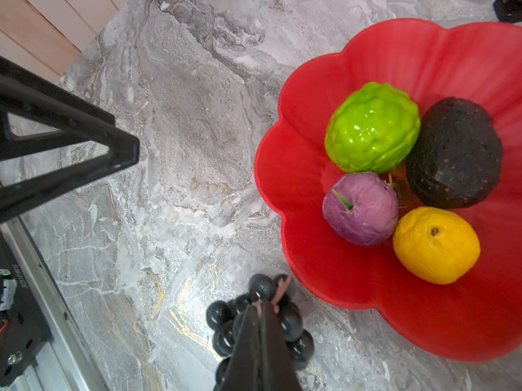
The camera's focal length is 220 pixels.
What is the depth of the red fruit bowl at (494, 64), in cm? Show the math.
Actual span ≈ 24.1 cm
Edge pixels: (419, 20), (419, 346)
Span in the image = 346 − 20 = 326 px
Depth = focal length × actual span / span in the image = 220 × 24.1 / 326 = 16.3 cm
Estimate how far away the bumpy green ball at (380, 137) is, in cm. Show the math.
Actual span ≈ 6.3 cm
Edge pixels: (343, 102), (403, 159)
Span in the image = √((403 − 343)² + (159 − 102)²) = 83 px
Depth = focal length × actual span / span in the image = 220 × 6.3 / 83 = 16.7 cm
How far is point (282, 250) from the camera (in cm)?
22.0
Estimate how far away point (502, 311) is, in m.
0.135
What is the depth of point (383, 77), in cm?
21.7
